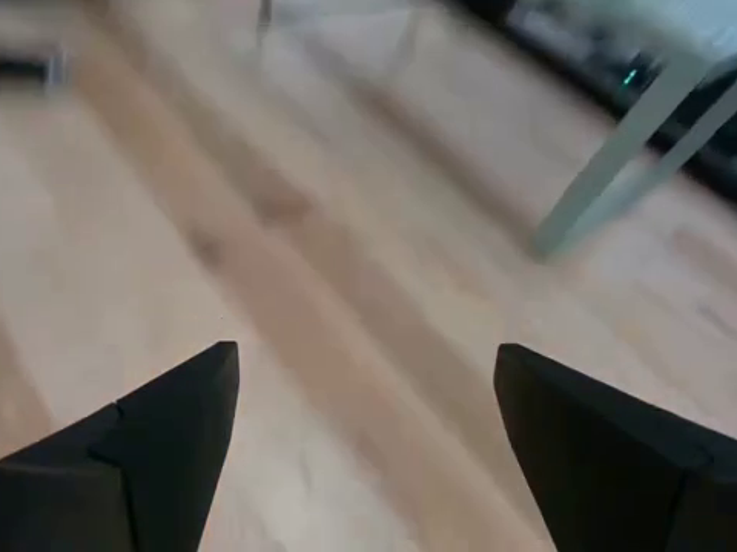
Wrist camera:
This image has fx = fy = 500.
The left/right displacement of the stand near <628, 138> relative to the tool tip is 14 cm right.
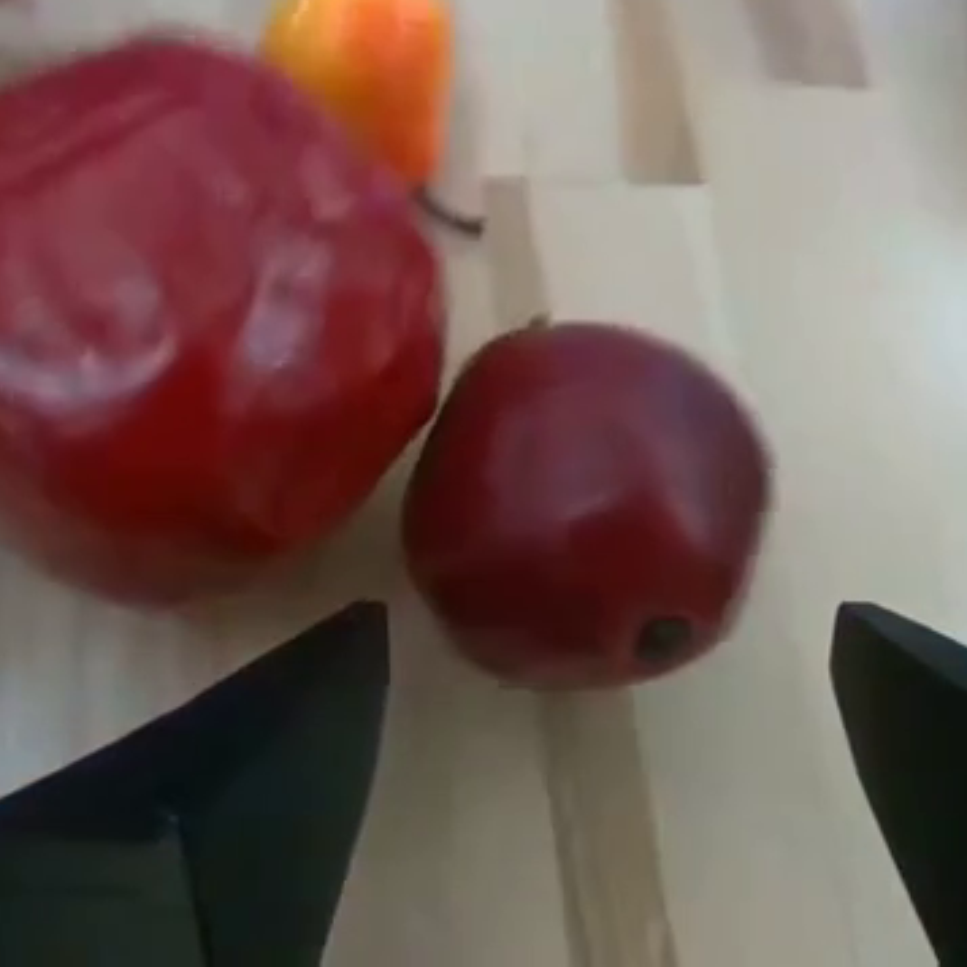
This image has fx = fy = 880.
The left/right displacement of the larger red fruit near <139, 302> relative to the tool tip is 5 cm left.
